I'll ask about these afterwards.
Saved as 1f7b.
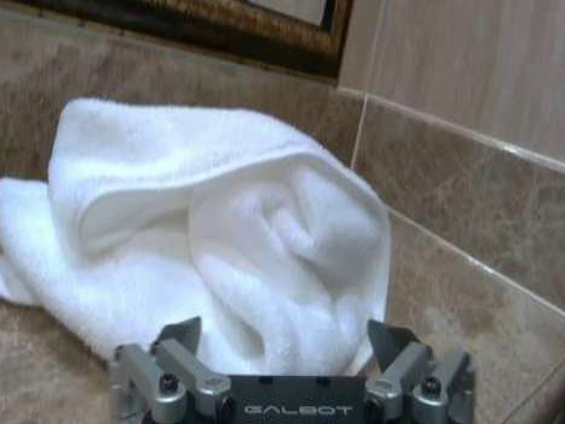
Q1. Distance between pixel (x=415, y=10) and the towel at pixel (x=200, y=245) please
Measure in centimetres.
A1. 45.7 centimeters.

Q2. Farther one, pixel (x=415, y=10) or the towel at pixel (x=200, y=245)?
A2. Pixel (x=415, y=10).

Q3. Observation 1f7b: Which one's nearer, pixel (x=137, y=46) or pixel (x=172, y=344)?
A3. Pixel (x=172, y=344).

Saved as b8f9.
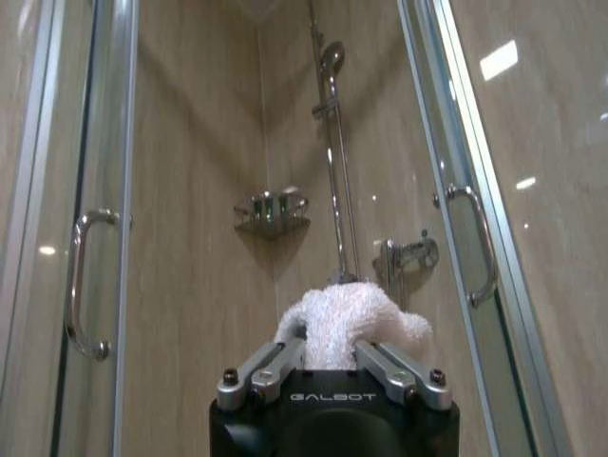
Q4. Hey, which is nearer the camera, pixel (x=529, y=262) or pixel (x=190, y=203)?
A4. Pixel (x=529, y=262).

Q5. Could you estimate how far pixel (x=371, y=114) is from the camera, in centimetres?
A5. 108.5 centimeters.

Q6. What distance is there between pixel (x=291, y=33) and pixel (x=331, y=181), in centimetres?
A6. 63.6 centimeters.

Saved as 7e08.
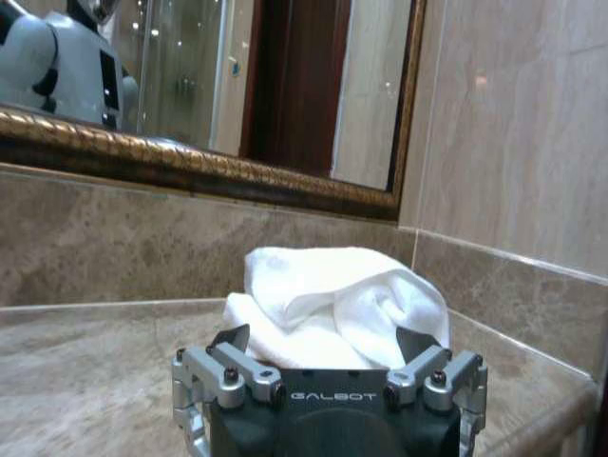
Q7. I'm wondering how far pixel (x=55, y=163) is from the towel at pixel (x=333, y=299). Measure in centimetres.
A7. 34.7 centimeters.

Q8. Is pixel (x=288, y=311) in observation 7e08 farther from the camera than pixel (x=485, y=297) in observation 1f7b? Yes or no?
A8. No.

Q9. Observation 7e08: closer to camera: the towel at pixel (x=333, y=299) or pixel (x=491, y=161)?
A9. The towel at pixel (x=333, y=299).

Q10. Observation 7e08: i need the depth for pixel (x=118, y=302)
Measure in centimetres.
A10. 40.6 centimeters.

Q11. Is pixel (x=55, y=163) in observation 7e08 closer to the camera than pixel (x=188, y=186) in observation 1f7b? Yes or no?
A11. No.

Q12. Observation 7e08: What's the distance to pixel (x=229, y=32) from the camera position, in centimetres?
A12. 174.3 centimeters.

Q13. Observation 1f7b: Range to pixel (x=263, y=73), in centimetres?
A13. 48.4 centimeters.

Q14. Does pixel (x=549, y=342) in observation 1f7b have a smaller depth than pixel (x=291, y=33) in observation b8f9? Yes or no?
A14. Yes.

